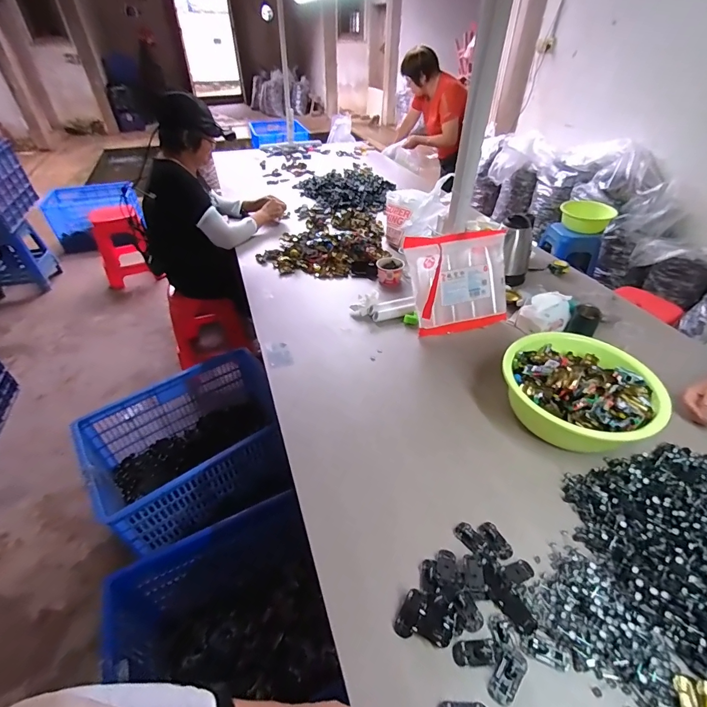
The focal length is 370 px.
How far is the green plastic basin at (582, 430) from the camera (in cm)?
85.5
